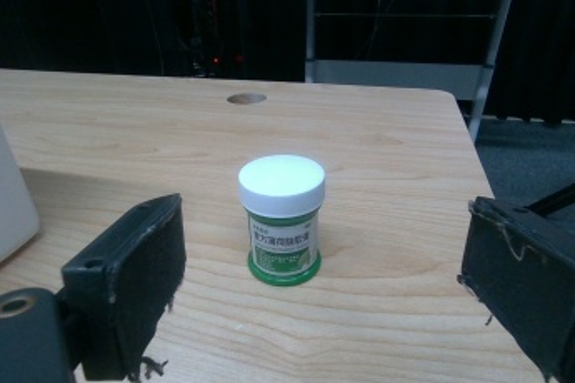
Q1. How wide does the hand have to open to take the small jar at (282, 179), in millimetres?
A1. 32

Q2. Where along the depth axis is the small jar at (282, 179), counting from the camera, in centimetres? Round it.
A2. 17

